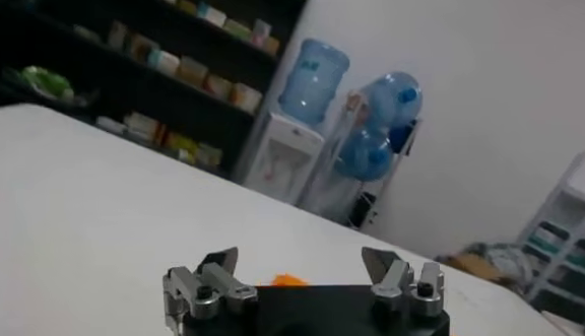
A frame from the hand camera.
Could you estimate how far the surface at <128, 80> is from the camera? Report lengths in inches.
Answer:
about 71.3 inches
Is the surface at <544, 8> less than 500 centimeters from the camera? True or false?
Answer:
true
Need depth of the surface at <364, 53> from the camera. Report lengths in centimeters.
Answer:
about 195.2 centimeters
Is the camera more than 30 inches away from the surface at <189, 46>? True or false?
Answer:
true
